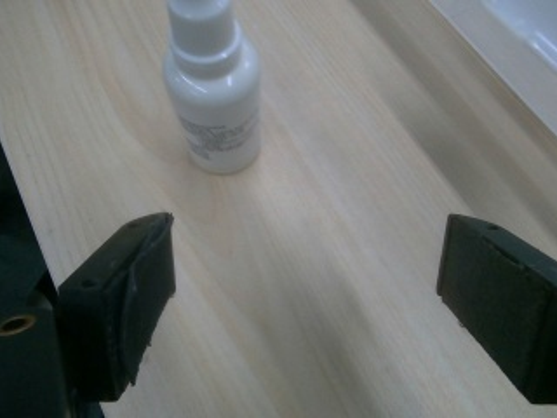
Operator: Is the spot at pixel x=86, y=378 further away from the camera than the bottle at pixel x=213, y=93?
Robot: No
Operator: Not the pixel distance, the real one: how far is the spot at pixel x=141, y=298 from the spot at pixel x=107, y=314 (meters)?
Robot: 0.015
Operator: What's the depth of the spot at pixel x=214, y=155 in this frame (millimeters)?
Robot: 142
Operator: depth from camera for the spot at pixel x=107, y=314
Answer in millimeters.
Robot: 63
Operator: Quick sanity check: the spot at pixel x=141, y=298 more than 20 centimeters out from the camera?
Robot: No
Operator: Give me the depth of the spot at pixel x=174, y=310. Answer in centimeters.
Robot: 14.0
